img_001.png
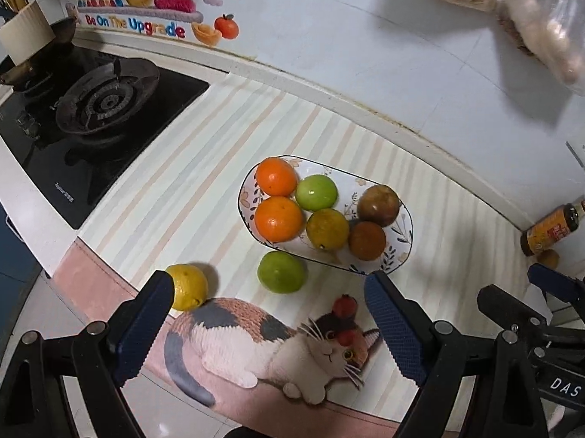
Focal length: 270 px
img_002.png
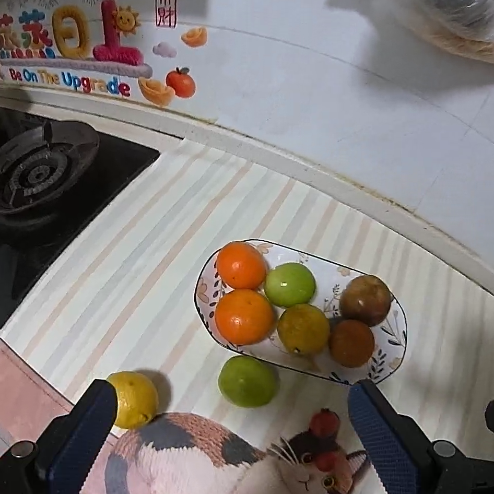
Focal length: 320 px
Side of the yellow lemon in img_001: left.
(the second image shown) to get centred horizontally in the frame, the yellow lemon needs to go right.
